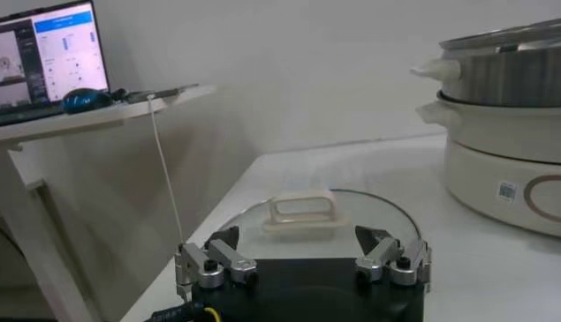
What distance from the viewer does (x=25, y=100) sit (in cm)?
76.8

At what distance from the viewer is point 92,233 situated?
1074 mm

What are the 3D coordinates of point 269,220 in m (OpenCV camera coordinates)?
(-0.015, 0.083, 0.407)

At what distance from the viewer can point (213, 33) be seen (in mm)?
743

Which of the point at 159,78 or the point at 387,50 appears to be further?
the point at 159,78

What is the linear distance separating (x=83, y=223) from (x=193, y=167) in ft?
1.76

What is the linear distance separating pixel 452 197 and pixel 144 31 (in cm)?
82.2

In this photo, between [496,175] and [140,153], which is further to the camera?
[140,153]

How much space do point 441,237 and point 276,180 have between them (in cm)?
33.6

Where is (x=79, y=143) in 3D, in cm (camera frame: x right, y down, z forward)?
(-66.0, -5.7, 94.7)

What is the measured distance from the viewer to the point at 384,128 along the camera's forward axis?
2.411 ft

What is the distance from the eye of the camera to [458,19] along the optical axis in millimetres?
621

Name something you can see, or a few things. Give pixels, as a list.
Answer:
- smooth white plastic handle (300, 213)

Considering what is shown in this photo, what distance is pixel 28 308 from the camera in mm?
1207

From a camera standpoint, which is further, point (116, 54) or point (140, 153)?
point (140, 153)

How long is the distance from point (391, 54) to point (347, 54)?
0.10m

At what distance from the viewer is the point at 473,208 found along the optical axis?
38.0cm

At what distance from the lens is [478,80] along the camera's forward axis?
12.72 inches
